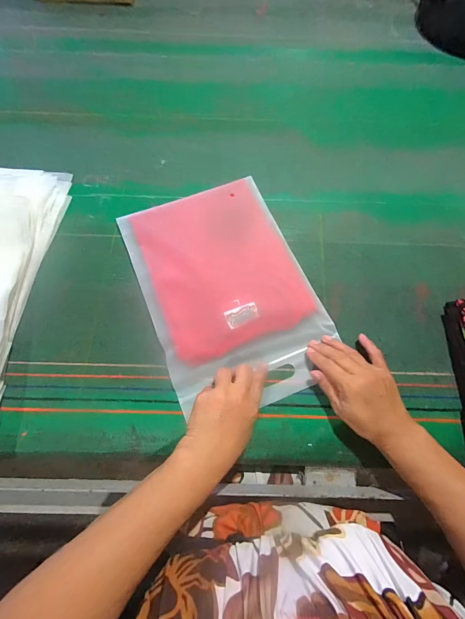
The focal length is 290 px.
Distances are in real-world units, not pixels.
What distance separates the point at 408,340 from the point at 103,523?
43.7cm

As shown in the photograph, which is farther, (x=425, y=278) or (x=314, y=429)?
(x=425, y=278)

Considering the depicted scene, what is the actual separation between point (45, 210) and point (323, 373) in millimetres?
515

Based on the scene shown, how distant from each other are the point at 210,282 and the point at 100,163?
1.063 feet

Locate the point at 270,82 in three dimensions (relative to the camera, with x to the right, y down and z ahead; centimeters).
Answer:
(9.6, -57.7, 74.2)

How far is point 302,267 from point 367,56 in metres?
0.610

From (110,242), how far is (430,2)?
2.979ft

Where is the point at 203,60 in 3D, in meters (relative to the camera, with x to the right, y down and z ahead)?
(-0.072, -0.627, 0.736)

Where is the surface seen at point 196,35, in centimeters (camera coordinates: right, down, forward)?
(-9.2, -69.0, 73.6)

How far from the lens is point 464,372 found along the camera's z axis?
1.315 ft

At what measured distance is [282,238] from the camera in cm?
47.9

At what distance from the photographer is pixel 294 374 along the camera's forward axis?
1.375 feet

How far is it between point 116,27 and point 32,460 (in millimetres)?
945

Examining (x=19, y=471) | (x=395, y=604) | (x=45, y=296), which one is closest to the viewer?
(x=395, y=604)

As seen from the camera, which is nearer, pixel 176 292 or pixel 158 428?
pixel 158 428

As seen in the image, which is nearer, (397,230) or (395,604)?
(395,604)

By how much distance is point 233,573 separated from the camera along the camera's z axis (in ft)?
0.818

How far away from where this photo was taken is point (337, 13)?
2.382 feet

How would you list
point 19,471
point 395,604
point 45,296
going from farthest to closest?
point 45,296 → point 19,471 → point 395,604

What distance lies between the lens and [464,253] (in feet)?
1.578

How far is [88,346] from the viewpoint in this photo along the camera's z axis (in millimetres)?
426

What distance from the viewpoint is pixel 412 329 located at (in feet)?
1.439

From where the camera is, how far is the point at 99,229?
1.615 ft
